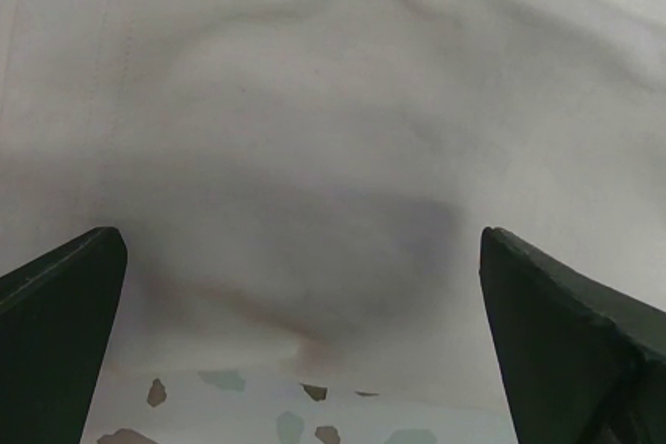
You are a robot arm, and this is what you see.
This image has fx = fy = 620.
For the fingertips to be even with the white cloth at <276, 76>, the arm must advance 0.03 meters.
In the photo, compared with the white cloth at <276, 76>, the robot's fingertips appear lower.
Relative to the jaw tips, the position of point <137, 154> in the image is higher.
